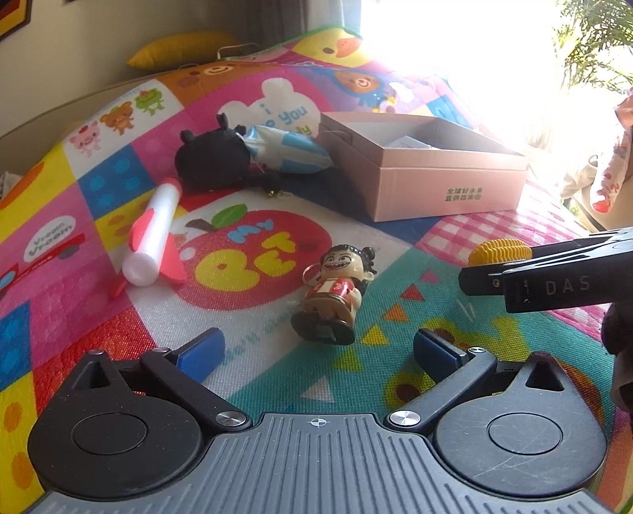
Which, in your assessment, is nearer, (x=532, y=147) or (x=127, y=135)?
(x=127, y=135)

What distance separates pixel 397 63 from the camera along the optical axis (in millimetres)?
562

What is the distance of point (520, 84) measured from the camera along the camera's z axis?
126.3 cm

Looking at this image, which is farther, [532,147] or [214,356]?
[532,147]

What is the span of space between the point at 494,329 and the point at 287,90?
43.3cm

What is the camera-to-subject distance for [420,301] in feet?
0.593

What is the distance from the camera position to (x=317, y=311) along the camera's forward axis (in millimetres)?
146

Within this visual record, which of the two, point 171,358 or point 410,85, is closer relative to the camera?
point 171,358

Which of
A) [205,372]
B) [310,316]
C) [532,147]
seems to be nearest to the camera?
[205,372]

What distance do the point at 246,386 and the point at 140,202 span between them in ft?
0.933

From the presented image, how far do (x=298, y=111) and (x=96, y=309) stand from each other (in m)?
0.384

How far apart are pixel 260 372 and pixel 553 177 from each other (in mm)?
1782

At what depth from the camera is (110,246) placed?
233mm

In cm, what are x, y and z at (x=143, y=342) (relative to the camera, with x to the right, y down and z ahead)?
(-10.0, 4.7, 14.6)

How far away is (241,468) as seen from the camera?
0.045m

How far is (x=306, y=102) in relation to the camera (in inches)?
16.47

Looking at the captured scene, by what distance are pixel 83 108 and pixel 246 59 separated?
2.107 feet

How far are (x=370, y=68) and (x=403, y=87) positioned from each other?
12.3 centimetres

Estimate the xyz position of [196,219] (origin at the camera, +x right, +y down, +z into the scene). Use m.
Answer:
(-0.117, -0.040, 0.269)

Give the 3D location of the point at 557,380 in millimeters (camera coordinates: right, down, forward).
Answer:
(73, 36, 62)

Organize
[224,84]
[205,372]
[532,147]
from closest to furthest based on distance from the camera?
[205,372], [224,84], [532,147]

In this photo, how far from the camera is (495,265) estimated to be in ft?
0.468

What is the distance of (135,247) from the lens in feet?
0.566
